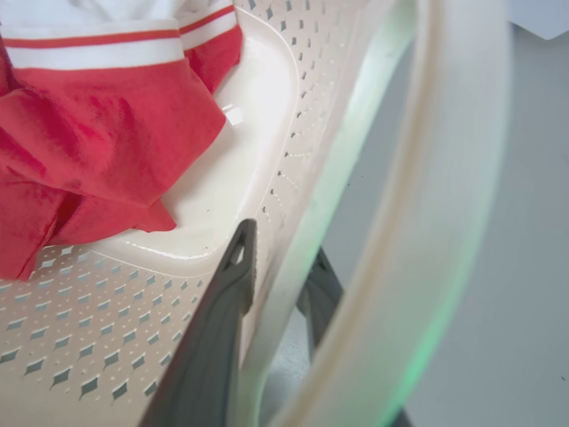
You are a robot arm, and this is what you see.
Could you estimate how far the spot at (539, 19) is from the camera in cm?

About 30.1 cm

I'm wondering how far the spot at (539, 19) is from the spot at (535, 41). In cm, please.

About 4.5 cm

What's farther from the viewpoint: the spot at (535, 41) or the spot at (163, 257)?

The spot at (535, 41)

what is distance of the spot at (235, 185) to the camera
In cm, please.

About 23.4 cm

